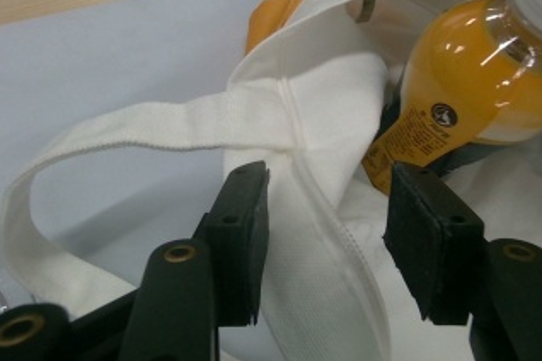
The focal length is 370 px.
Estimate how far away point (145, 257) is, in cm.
20.6
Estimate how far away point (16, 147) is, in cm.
21.6
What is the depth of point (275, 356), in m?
0.20
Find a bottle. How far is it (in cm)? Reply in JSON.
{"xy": [483, 96], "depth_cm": 12.6}
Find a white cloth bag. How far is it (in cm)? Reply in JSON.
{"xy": [294, 113], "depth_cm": 15.2}
